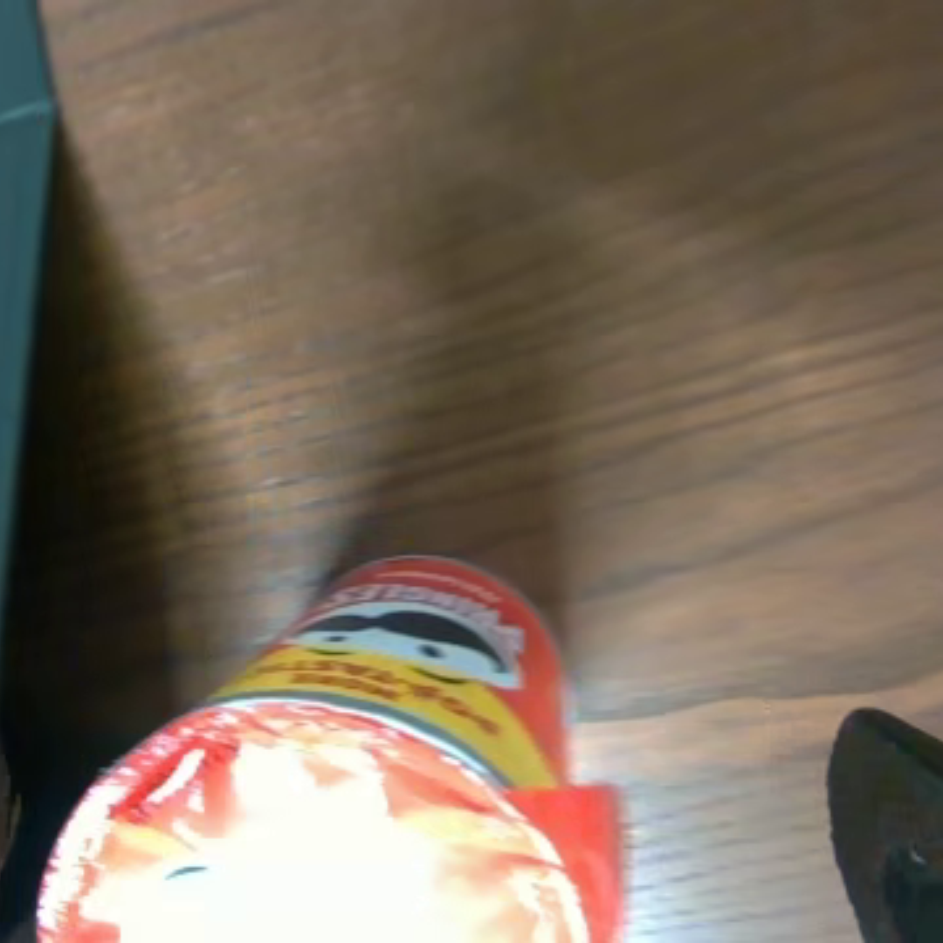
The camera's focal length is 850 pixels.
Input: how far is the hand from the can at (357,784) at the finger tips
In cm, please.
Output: 0.9
